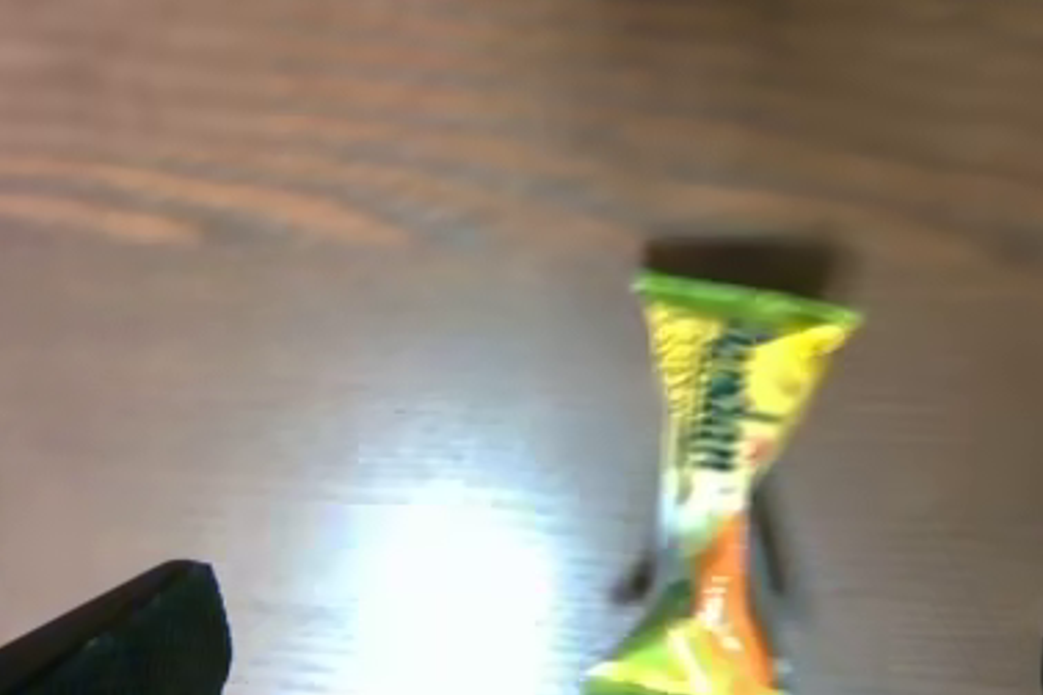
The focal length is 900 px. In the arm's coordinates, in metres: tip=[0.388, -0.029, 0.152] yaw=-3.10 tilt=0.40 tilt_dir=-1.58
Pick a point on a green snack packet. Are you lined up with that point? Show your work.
Green snack packet: pixel (724, 519)
Where the gripper would land: (614, 384)
Offset right in the image ~ 0.026 m
Offset up in the image ~ -0.025 m
Image right, in the arm's axes = (cos(yaw), sin(yaw)) = (cos(-3.10), sin(-3.10)) = (-0.999, -0.042)
Image up, in the arm's axes = (-sin(yaw), cos(yaw)) = (0.042, -0.999)
Move = offset right * image right + offset up * image up = 0.026 * (-0.999, -0.042) + (-0.025) * (0.042, -0.999) = (-0.027, 0.024) m
Target = tip + move = (0.388, -0.029) + (-0.027, 0.024) = (0.361, -0.005) m
Length of the move = sqrt((-0.027)**2 + 0.024**2) = 0.036 m
Lined up (within 0.02 m)? 0.036 >= 0.02, so no
